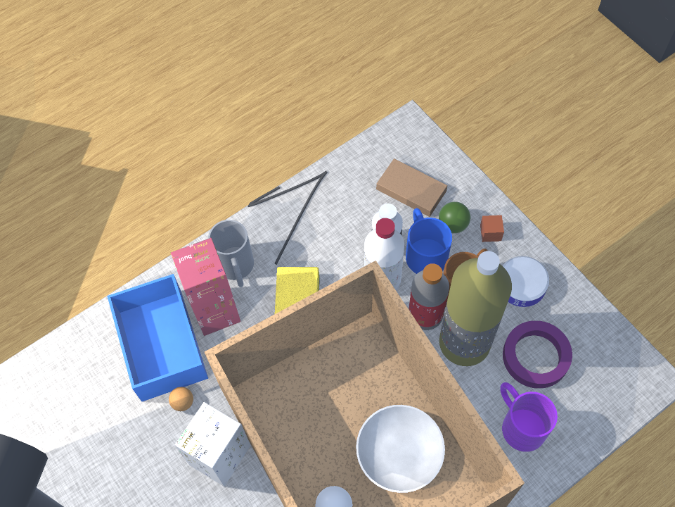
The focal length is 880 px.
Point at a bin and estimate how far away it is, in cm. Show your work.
Location: (157, 338)
Opposite edges: (139, 285), (172, 389)
Span in pixels = sqrt((172 - 139)^2 + (389 - 285)^2) = 109 px
Real span: about 18.5 cm
Distance = focal length * real span / span in pixels = 880 * 18.5 / 109 = 149.4 cm
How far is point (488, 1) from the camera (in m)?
2.854
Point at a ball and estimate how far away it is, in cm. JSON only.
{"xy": [181, 398], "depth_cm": 142.8}
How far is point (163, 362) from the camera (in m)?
1.495
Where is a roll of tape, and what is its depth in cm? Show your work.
Location: (547, 334)
Opposite edges: (506, 339), (567, 369)
Span in pixels = sqrt((567 - 506)^2 + (369 - 339)^2) = 68 px
Real span: about 11.0 cm
Distance = focal length * real span / span in pixels = 880 * 11.0 / 68 = 142.4 cm
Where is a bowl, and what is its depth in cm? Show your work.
Location: (400, 448)
Opposite edges: (356, 448), (444, 448)
Span in pixels = 444 - 356 = 88 px
Real span: about 13.9 cm
Distance = focal length * real span / span in pixels = 880 * 13.9 / 88 = 139.0 cm
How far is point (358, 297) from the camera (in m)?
1.441
